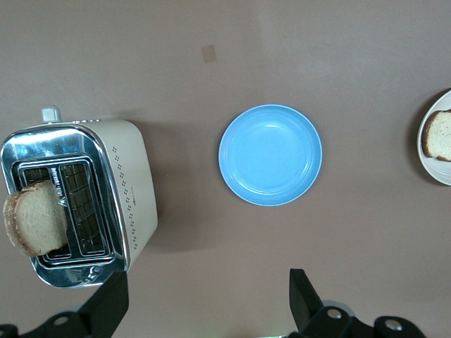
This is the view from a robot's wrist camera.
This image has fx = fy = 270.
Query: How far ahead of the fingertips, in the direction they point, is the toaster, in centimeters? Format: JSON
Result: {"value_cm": 21.4}
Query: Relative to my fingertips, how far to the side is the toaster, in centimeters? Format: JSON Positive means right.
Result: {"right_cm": -17.2}
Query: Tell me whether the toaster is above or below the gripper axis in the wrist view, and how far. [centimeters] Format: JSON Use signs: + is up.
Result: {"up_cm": 5.8}
